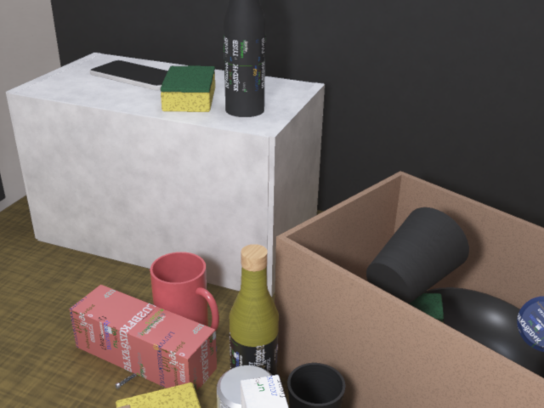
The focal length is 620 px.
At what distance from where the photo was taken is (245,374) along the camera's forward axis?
688 millimetres

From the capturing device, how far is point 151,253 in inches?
41.22

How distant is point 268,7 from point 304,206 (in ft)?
1.167

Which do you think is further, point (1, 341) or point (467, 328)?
point (1, 341)

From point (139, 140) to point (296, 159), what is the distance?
244 millimetres

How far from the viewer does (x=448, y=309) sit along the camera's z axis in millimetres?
844

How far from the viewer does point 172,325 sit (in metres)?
0.832

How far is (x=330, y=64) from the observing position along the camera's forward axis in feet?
3.599

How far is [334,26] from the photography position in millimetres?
1063

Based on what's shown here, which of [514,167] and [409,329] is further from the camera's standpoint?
[514,167]

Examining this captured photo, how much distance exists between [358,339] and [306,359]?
11.1cm

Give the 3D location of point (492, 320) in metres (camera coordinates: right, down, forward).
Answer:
(0.298, 0.157, 0.837)

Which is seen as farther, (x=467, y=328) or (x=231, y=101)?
(x=231, y=101)

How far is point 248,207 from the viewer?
3.053 feet

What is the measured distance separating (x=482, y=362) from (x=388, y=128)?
59.5 centimetres

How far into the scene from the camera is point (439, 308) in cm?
73.5

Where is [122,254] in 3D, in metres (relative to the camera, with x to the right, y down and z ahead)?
(-0.258, 0.087, 1.073)

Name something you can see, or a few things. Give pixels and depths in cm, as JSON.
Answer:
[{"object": "mug", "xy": [183, 293], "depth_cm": 85.0}, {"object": "cup", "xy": [419, 254], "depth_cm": 72.3}, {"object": "bottle", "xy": [254, 315], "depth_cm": 72.2}]
